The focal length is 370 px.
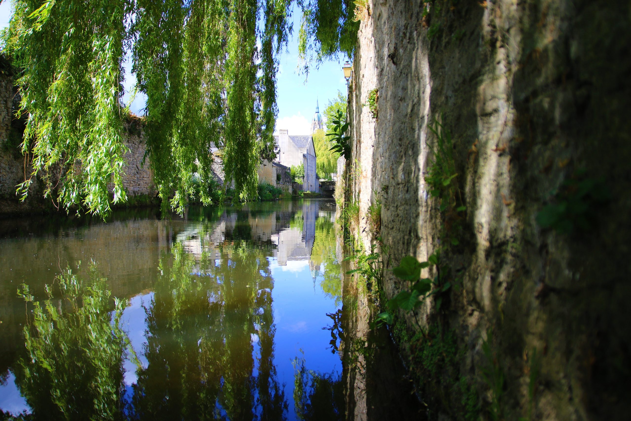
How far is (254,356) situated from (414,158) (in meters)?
1.66

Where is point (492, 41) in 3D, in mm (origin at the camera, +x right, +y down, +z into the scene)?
(631, -601, 1333)

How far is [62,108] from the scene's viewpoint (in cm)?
336

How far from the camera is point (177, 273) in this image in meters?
4.46

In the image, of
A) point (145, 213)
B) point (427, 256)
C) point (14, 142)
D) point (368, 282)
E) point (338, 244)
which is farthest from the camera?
point (145, 213)

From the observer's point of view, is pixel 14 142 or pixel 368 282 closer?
pixel 368 282

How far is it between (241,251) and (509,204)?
201 inches

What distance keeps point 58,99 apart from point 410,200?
10.3ft

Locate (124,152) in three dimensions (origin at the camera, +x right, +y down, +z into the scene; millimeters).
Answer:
(-1754, -534, 3441)

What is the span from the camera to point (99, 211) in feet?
10.7

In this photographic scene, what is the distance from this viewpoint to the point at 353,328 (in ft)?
9.91

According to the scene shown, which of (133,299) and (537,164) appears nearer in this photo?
(537,164)

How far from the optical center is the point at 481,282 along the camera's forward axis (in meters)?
1.40

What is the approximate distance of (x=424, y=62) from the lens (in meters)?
2.16

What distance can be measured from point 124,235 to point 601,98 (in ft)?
26.3

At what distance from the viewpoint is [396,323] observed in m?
2.71

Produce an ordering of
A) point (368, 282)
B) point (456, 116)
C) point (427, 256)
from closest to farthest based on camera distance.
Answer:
point (456, 116), point (427, 256), point (368, 282)

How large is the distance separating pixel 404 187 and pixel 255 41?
4.02m

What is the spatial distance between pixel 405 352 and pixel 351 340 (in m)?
0.52

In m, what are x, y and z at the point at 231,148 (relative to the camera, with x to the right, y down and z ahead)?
(-1.29, -0.95, 5.73)

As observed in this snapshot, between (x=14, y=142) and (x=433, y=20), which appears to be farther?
(x=14, y=142)

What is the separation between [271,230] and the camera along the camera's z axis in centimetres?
901

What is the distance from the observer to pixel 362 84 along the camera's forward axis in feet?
17.2
